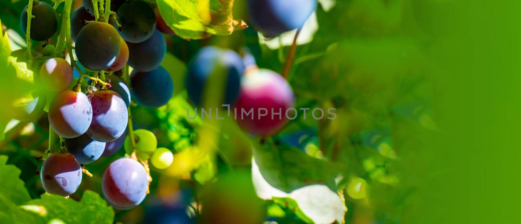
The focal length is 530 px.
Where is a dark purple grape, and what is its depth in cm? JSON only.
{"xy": [209, 68], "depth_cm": 13.9}
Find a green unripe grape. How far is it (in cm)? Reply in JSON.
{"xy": [142, 143], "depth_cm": 13.8}
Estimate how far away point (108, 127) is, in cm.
11.3
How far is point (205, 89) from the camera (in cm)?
13.9
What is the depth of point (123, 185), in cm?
13.0
